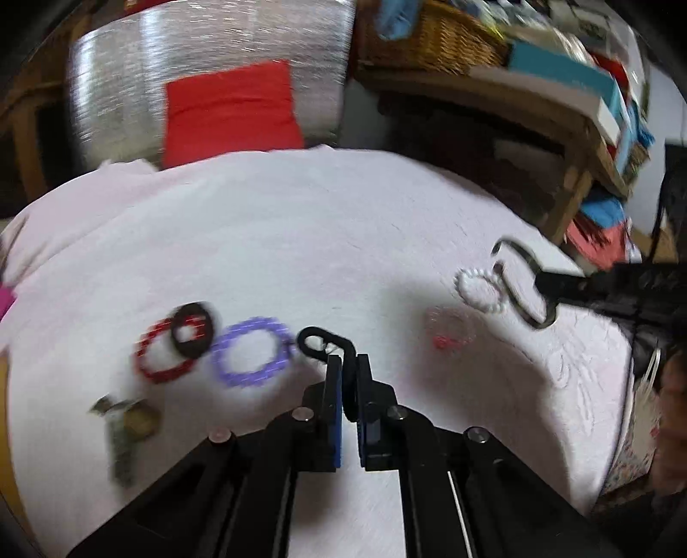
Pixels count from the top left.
pale pink cloth pixel: (300, 240)
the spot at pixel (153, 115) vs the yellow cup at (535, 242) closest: Yellow cup not found.
